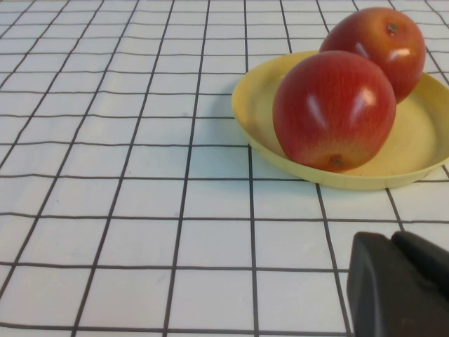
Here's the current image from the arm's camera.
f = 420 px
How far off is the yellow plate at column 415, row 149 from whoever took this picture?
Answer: 328 mm
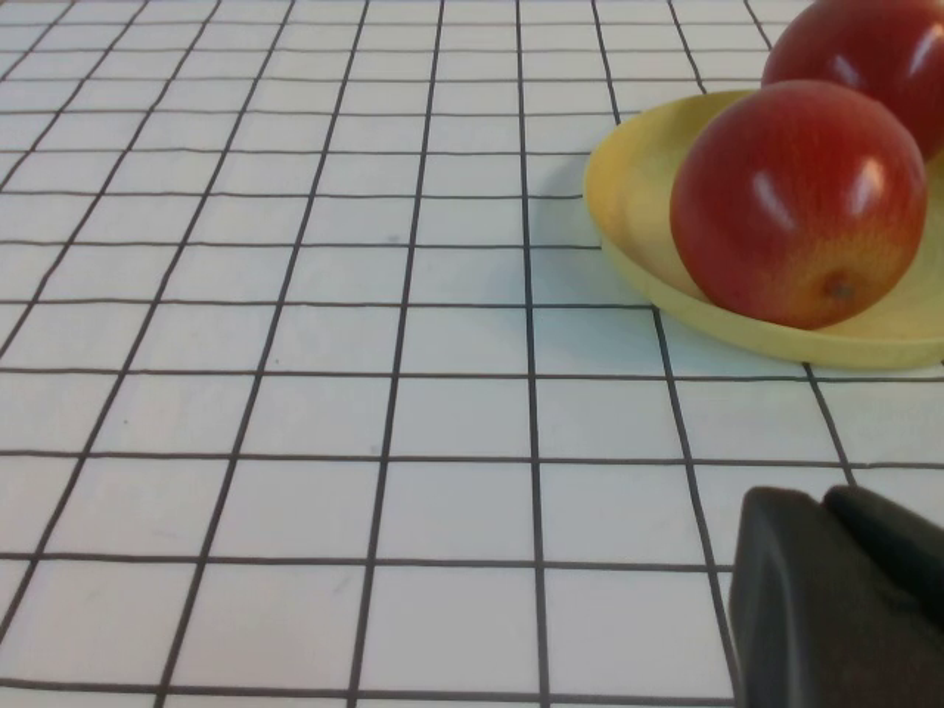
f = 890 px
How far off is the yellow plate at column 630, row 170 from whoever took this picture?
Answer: 397 mm
